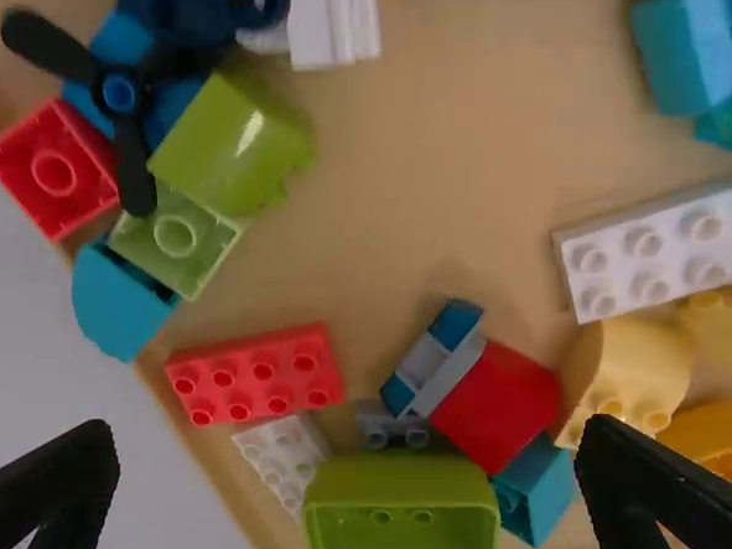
After the wrist spins the camera 180 degrees about its viewing axis, where does the white block located at x=652, y=250 appear, left or right? Answer: left
To get the white block located at x=652, y=250 sliding toward the red block located at x=496, y=404, which side of it do I hit, right or left, camera view? Answer: right
With y measured upward from the image's bottom edge, is the y of the white block located at x=652, y=250 greater than the y of the yellow curved block located at x=623, y=381? Answer: yes
Which answer, right or left, is the true side of the gripper where the red block located at x=496, y=404 sits in the camera view? Answer: right
In a per-half count of items, which half's total, left or right, does the yellow curved block located at x=623, y=381 add to? Answer: right
